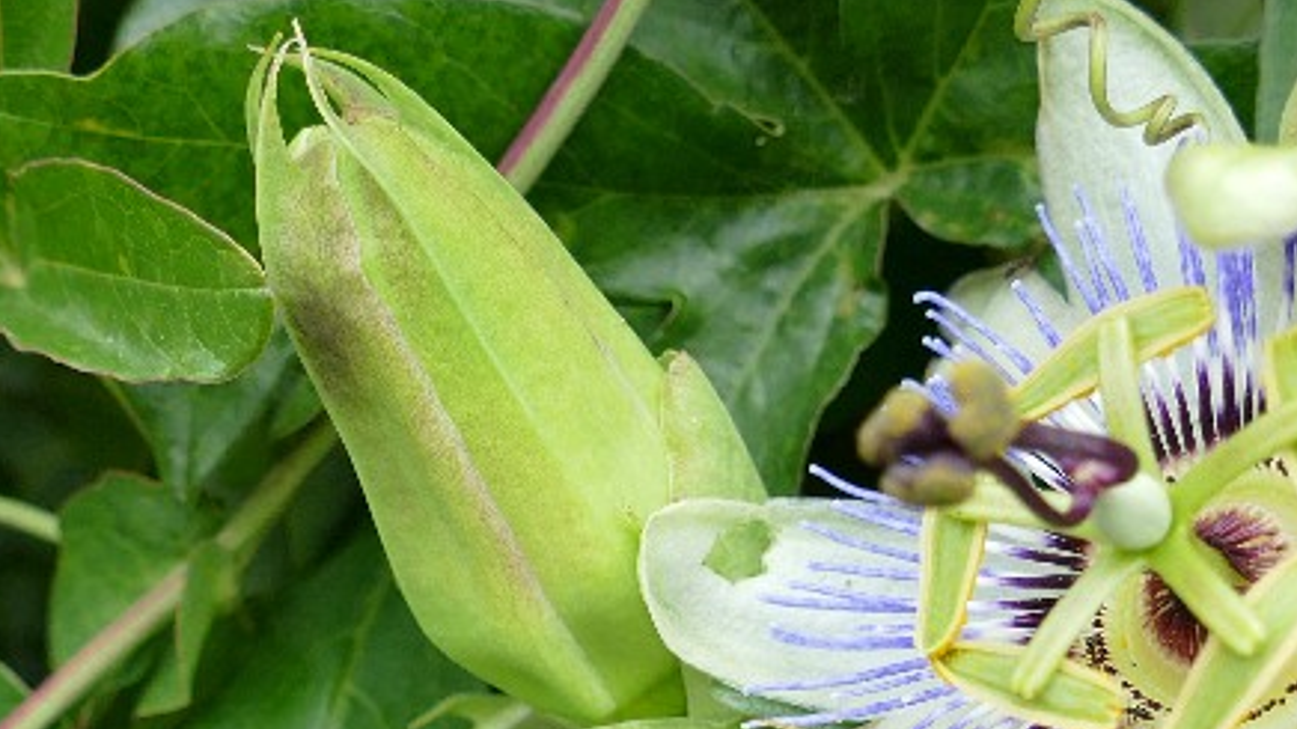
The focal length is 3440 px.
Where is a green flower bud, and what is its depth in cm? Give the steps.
Location: (480, 388)
Edges: (295, 40), (652, 703)
Apparent size = √((652 − 295)² + (703 − 40)²) = 753 px
Actual size ≈ 3.9 cm
Distance from the camera = focal length × actual size ÷ apparent size = 3440 × 3.9 ÷ 753 = 17.8 cm
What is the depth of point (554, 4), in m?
0.214
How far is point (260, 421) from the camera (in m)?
0.213
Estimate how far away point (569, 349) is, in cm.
17.9
